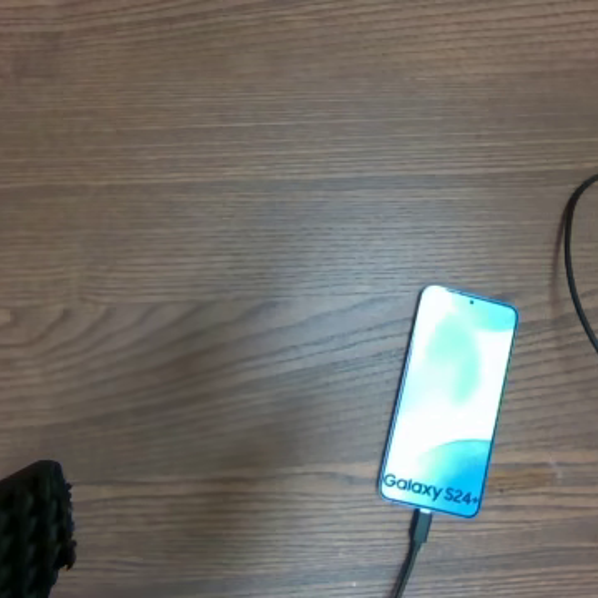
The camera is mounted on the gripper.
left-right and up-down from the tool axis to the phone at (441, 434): right by 3.1 inches and down by 7.3 inches
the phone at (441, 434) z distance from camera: 15.3 inches
